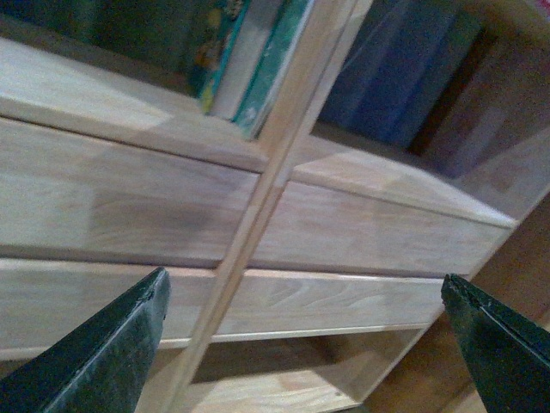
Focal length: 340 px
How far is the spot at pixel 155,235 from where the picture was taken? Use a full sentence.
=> The spot at pixel 155,235 has a depth from the camera of 40.0 cm.
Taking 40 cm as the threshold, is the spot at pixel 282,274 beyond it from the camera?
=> Yep
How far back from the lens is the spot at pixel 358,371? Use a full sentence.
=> The picture puts the spot at pixel 358,371 at a depth of 100.1 cm.
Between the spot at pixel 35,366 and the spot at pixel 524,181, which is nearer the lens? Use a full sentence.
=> Comparing the spot at pixel 524,181 with the spot at pixel 35,366, the nearer to the camera is the spot at pixel 35,366.
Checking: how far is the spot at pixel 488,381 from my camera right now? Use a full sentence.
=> Along the camera's viewing axis, the spot at pixel 488,381 is 8.3 cm out.
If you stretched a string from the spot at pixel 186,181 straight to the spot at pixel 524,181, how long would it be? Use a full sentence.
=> The vector from the spot at pixel 186,181 to the spot at pixel 524,181 has a length of 68.3 cm.
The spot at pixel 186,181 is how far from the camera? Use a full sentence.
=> From the viewpoint of this photo, the spot at pixel 186,181 is 37.4 cm away.
